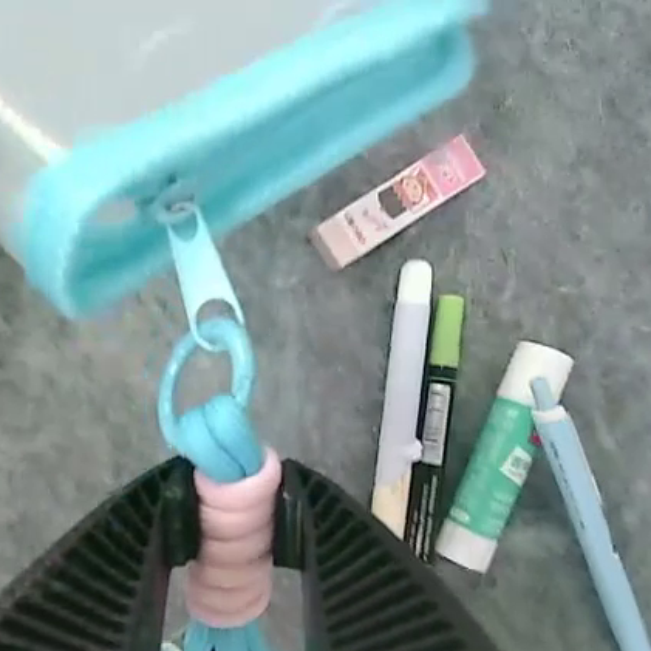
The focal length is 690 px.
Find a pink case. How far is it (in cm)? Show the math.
Location: (398, 221)
Edges: (322, 252), (475, 153)
Size in pixels = sqrt((475 - 322)^2 + (252 - 153)^2) = 182 px
True size: about 6.2 cm
Distance from the camera = focal length * true size / size in pixels = 690 * 6.2 / 182 = 23.5 cm
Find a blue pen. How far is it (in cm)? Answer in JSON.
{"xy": [594, 541], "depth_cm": 25.0}
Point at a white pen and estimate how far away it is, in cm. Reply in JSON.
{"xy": [402, 395], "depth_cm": 24.3}
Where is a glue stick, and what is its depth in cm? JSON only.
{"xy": [495, 455], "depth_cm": 24.2}
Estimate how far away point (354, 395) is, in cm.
24.6
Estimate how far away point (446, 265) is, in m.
0.25
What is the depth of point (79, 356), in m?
0.23
